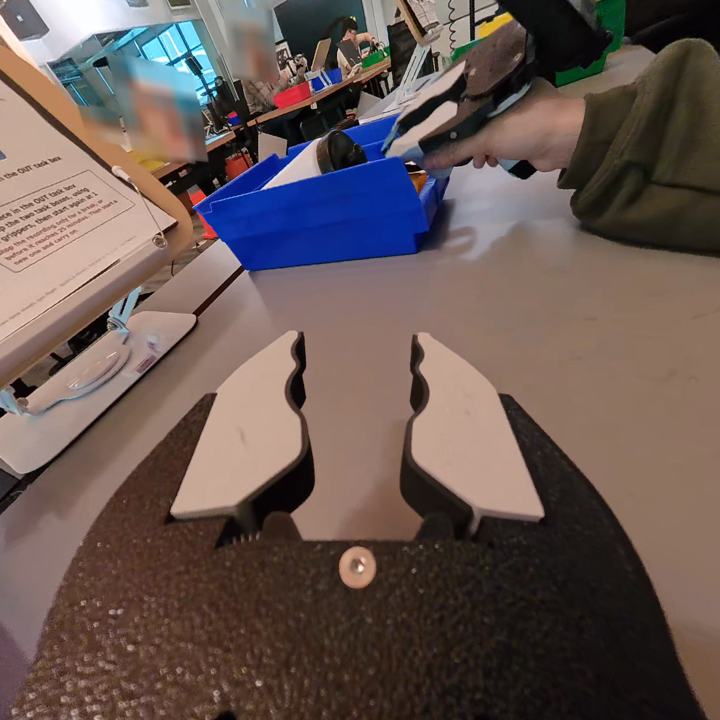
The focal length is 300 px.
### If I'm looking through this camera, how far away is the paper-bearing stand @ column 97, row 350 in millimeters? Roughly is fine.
407 mm

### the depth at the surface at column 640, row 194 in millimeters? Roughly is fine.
231 mm

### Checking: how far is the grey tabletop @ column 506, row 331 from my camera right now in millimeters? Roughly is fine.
229 mm

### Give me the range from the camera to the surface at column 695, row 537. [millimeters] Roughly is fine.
124 mm

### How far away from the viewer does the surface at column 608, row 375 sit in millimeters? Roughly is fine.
181 mm

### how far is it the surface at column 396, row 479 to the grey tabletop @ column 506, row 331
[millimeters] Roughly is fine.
139 mm

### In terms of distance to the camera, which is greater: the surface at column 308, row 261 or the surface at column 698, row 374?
The surface at column 308, row 261

